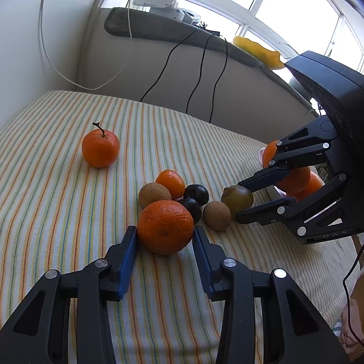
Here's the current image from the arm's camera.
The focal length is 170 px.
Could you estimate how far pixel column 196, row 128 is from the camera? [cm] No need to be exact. ~28 cm
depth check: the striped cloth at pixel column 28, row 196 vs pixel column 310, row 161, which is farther pixel column 310, row 161
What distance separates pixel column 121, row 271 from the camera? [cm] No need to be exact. ~7 cm
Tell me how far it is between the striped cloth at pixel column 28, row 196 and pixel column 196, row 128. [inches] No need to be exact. ~10 in
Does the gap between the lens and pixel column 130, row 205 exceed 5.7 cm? yes
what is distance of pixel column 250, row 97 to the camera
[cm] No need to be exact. ~46 cm
